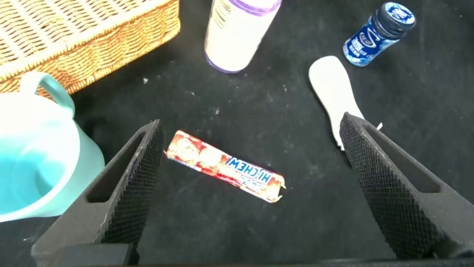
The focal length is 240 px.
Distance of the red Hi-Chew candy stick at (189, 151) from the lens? Roughly 24.7 cm.
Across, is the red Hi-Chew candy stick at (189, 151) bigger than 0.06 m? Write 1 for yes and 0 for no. 0
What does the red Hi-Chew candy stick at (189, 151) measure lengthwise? Looks like 12.3 cm.
